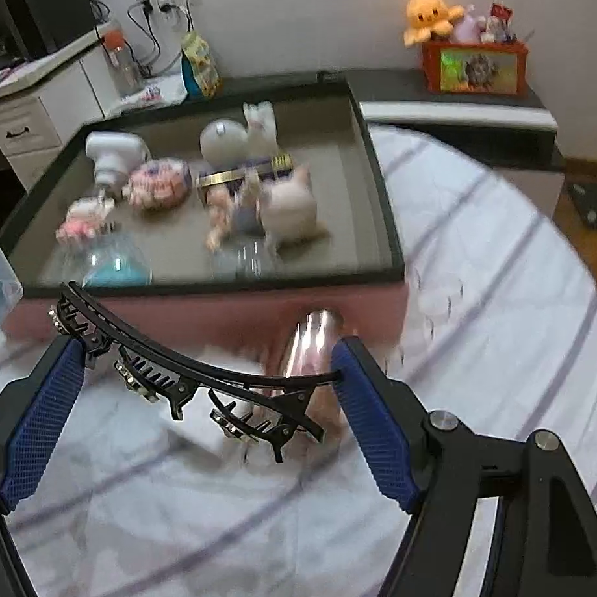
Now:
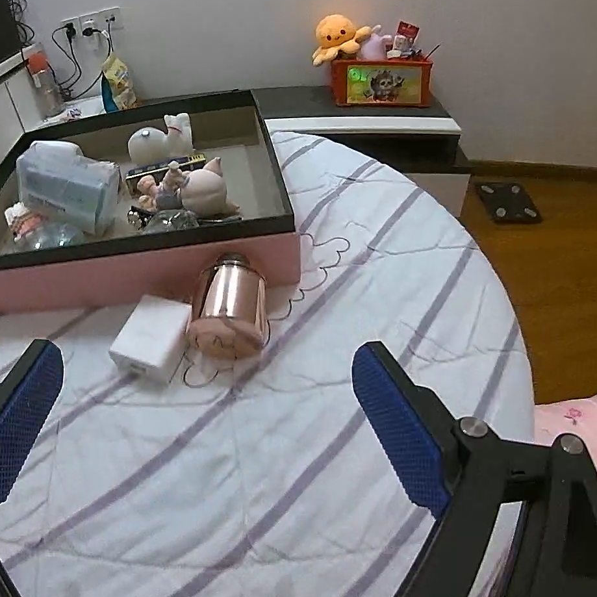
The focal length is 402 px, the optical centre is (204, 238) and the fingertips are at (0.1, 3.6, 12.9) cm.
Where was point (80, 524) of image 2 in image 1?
out of view
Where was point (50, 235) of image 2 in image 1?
[104, 252]
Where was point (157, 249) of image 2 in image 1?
[228, 292]
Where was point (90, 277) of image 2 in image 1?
[144, 317]
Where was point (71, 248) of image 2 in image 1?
[126, 285]
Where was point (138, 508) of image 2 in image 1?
out of view
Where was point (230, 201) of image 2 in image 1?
[320, 222]
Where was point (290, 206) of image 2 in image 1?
[396, 237]
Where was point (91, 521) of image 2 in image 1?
out of view
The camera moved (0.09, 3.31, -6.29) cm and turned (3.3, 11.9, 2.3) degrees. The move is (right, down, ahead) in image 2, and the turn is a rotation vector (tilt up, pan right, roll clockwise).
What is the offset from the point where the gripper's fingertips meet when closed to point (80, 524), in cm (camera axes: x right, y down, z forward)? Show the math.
Same point in image 1: out of view, so can't triangulate
Depth by eye: about 16.6 cm
Right of the camera: about -6.6 cm
Down from the camera: about 15.2 cm
From the fingertips = (right, down, depth) - fingertips = (-6.6, 15.2, 16.6) - (0.1, 3.6, 12.9) = (-6.7, 11.6, 3.7) cm
Would closing now pinch that exact spot? no
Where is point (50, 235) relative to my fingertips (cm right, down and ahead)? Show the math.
Same point in image 1: (104, 252)
Lens distortion: small
Corrected for the turn = (104, 252) rotated by (-3.3, -11.9, -2.3) degrees = (10, 283)
Shift in y = 283 - 235 = 48 px
Pixels from centre = 283 - 238 = 45 px
Depth = (focal length * move down - pixels from centre * move ahead) / shift = (402 * 3.31 - 45 * (-6.29)) / 48 = (1330.62 - (-283.05)) / 48 = 1613.67 / 48 = 33.6 cm
Right of the camera: about -13.5 cm
Down from the camera: about -0.3 cm
From the fingertips = (right, down, depth) - fingertips = (-13.5, -0.3, 33.6) - (0.1, 3.6, 12.9) = (-13.6, -3.9, 20.7) cm
Would closing now pinch that exact spot? no
